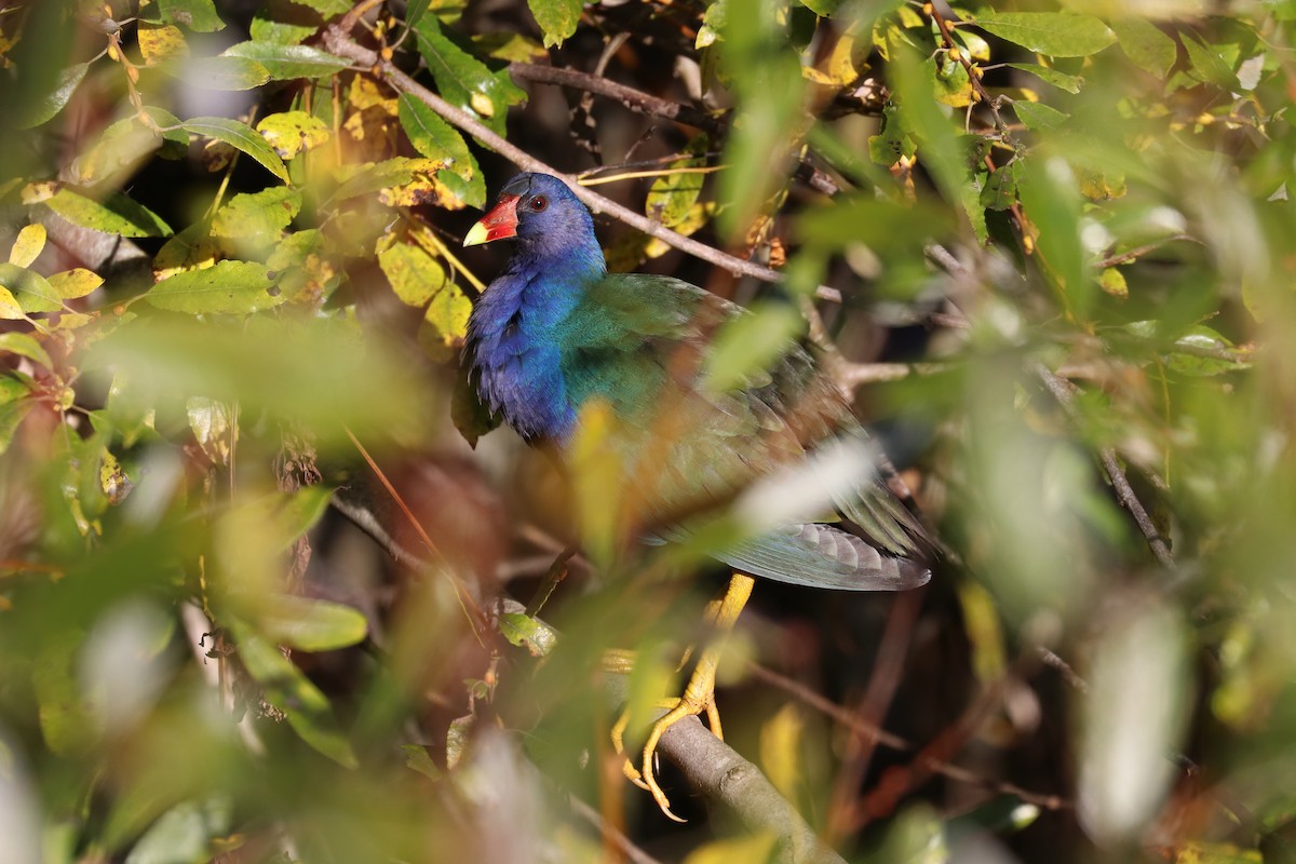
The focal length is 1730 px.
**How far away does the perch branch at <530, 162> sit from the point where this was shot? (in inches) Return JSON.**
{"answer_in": 35.8}

